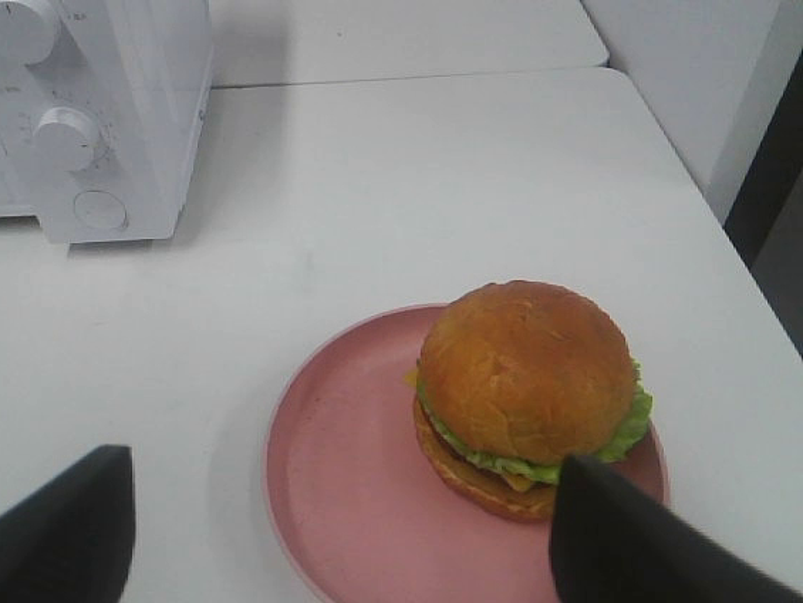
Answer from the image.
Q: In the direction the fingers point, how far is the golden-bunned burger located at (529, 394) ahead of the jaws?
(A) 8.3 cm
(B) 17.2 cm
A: B
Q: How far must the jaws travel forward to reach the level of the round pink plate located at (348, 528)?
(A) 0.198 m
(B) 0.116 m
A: A
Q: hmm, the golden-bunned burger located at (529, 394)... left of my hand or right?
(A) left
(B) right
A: B
